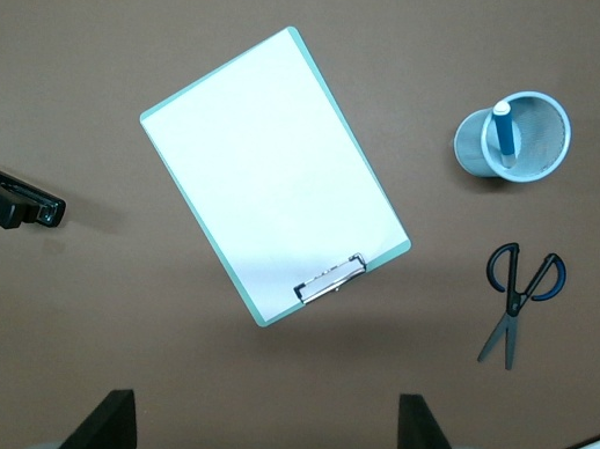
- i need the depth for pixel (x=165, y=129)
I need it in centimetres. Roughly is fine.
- around 56 cm
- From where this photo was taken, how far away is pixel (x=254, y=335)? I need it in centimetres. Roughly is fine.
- around 58 cm
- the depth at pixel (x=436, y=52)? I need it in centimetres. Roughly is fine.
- around 54 cm
